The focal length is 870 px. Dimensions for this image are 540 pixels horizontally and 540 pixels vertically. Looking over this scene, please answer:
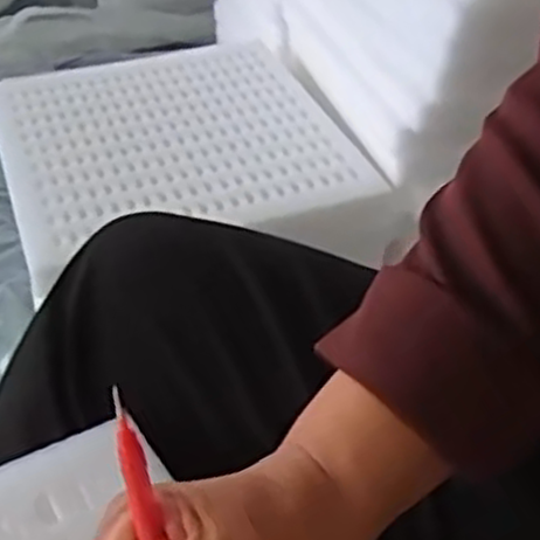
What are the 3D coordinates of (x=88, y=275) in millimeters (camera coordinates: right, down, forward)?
(-102, 3, 479)

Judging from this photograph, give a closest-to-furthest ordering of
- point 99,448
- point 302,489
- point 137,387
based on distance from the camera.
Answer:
point 302,489 → point 99,448 → point 137,387

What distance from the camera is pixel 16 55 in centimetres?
140.8

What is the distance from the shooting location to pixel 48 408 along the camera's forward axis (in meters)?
0.477

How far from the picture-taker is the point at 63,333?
0.473 m

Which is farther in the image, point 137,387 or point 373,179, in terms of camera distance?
point 373,179

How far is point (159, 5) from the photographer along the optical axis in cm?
154.4

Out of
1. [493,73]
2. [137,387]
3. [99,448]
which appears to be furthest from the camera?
[493,73]

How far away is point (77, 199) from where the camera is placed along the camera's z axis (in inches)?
31.19

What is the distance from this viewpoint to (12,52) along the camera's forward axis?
1403 mm

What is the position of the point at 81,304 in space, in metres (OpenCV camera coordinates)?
(-0.104, 0.019, 0.471)

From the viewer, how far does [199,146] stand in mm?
870

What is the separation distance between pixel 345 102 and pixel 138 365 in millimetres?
680

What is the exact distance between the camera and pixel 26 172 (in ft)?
2.746

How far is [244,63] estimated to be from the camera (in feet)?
3.275

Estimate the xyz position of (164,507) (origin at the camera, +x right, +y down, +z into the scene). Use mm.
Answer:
(-36, 79, 291)

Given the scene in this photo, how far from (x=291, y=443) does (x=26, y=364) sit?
24.2cm

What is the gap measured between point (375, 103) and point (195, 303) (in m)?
0.655

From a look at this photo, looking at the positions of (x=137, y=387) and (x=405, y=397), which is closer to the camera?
(x=405, y=397)

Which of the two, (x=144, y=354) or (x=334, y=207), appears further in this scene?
(x=334, y=207)

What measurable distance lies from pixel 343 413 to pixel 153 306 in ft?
0.600

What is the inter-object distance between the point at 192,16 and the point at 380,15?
25.05 inches

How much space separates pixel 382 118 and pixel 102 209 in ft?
1.415
